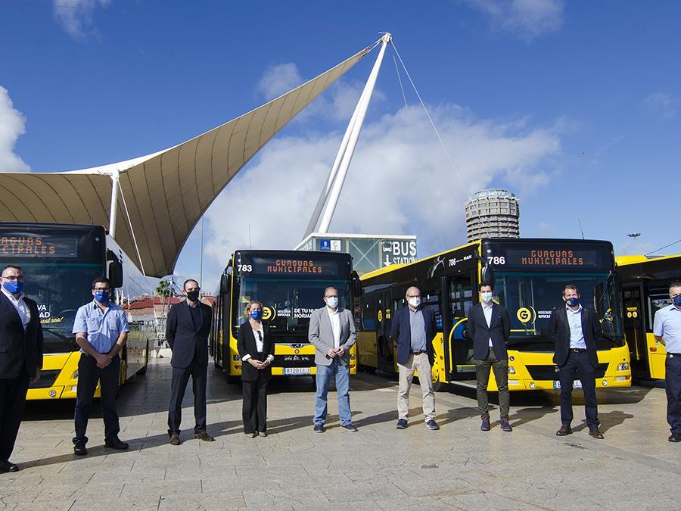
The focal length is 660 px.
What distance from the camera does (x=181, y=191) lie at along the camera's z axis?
38626mm

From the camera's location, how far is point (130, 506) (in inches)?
176

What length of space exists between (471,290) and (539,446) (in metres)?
4.09

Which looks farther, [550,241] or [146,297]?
[146,297]

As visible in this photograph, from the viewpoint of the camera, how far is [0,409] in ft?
17.7

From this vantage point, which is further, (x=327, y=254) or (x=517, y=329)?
(x=327, y=254)

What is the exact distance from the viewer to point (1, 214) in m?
37.6

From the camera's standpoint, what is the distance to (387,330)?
15884 millimetres

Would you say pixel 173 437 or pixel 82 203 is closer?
pixel 173 437

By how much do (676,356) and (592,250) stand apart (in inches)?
142

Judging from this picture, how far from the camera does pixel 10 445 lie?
5.58 meters

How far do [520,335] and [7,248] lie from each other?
23.6 feet

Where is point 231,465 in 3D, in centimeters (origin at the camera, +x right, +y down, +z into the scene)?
(-98, 189, 585)

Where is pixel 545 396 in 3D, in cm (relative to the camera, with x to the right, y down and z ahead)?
(367, 252, 1195)

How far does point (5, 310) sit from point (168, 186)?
3282 centimetres

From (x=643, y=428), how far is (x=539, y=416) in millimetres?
1522

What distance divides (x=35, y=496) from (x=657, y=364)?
37.8 feet

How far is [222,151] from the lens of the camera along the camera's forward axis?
35142 mm

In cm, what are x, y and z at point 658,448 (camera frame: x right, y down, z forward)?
(314, 191, 665)

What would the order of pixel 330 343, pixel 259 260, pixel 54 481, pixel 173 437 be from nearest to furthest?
pixel 54 481 → pixel 173 437 → pixel 330 343 → pixel 259 260

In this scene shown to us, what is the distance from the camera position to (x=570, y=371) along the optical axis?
755 cm

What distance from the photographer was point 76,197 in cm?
3621

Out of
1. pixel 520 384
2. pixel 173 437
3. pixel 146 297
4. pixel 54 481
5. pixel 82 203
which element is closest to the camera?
pixel 54 481
